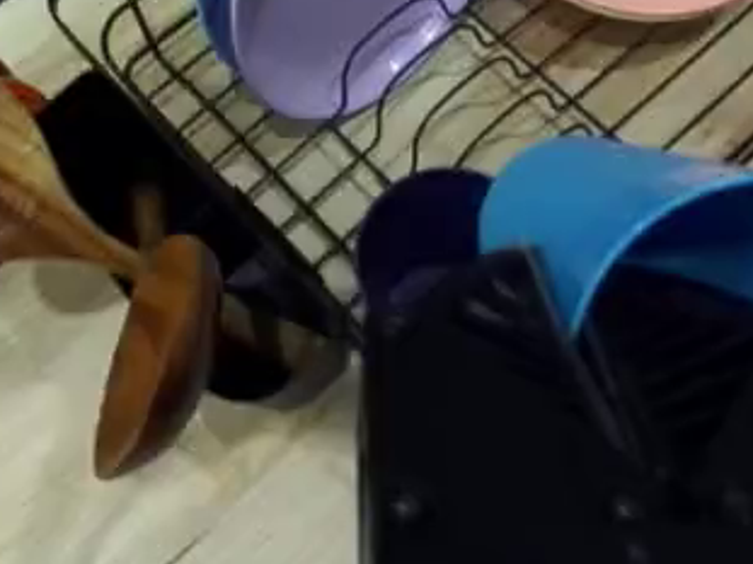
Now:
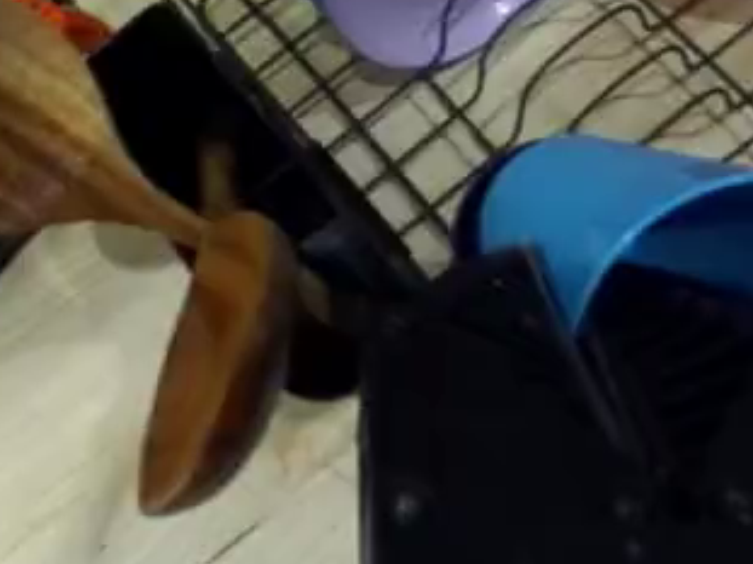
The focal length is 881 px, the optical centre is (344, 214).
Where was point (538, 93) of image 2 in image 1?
[430, 136]
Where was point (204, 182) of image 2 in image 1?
[138, 223]
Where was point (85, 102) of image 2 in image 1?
[34, 154]
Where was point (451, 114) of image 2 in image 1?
[355, 159]
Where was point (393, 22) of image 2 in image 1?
[300, 80]
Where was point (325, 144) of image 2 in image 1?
[244, 190]
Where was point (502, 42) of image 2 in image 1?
[396, 94]
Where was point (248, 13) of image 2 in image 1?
[169, 78]
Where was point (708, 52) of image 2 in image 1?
[572, 94]
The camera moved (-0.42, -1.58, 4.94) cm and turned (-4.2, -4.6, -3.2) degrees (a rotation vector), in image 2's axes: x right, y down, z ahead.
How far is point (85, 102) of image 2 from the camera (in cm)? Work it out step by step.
Same point in image 1: (34, 154)
Lens distortion: small
Without the rotation = (34, 154) rotated by (4.2, 4.6, 3.2) degrees = (115, 76)
Parallax in x = 115 − 85 = 30 px
Pixels from centre = 115 − 344 = -229 px
Depth = (focal length × move right − pixels from centre × move ahead) ÷ parallax = (881 × (-0.42) − (-229) × 4.94) ÷ 30 = (-370.02 − (-1131.26)) ÷ 30 = 761.24 ÷ 30 = 25.4 cm
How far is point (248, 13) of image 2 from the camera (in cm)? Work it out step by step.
Same point in image 1: (169, 78)
Lens distortion: small
Without the rotation = (169, 78) rotated by (4.2, 4.6, 3.2) degrees = (249, 5)
Parallax in y = 5 − 13 = -8 px, too small to triangulate
Depth ≈ 46.0 cm
